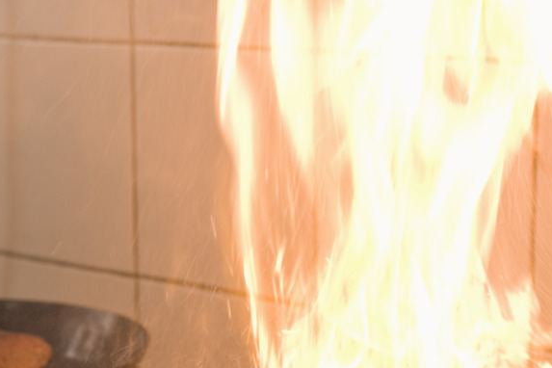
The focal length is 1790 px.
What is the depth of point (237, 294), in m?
1.27
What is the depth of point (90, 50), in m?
1.34
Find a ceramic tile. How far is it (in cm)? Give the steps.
Location: (183, 169)
Edges: (170, 49), (195, 281)
Size in pixels = sqrt((195 - 170)^2 + (281 - 49)^2) = 233 px
True size: about 17.0 cm
Depth = focal length * true size / size in pixels = 1790 * 17.0 / 233 = 130.6 cm
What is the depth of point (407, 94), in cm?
110.2
